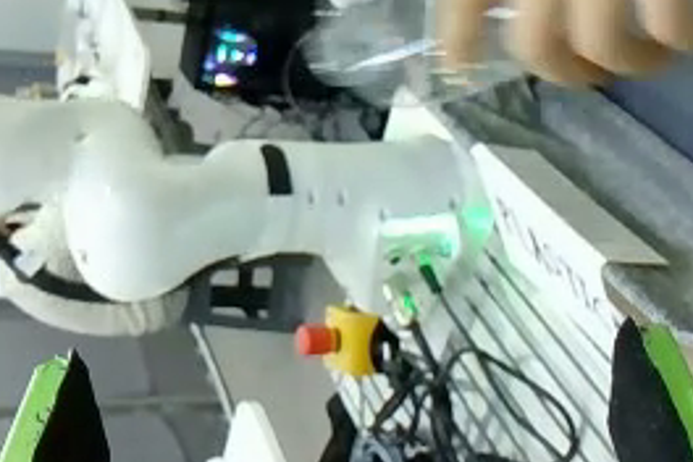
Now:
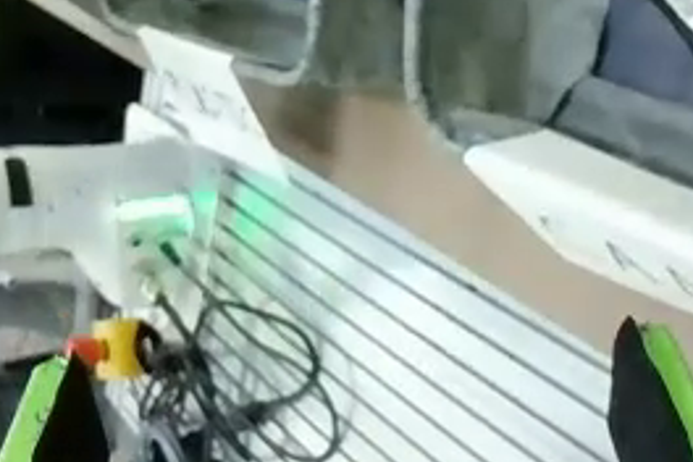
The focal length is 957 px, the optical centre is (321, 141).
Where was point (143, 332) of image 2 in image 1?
[382, 334]
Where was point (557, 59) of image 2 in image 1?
out of view
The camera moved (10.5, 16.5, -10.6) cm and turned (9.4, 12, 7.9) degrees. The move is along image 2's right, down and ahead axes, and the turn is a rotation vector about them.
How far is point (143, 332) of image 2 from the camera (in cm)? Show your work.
Same point in image 1: (382, 334)
Lens distortion: small
Corrected for the turn = (382, 334) rotated by (-9.4, -12, -7.9) degrees = (218, 510)
Shift in y = 510 - 332 = 178 px
Pixels from centre = 510 - 141 = 369 px
Depth = (focal length * move down - pixels from centre * move ahead) / shift = (957 * 16.5 - 369 * (-10.6)) / 178 = (15790.5 - (-3911.4)) / 178 = 19701.9 / 178 = 110.7 cm
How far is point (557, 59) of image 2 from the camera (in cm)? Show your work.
Same point in image 1: out of view, so can't triangulate
Estimated depth: about 44.1 cm
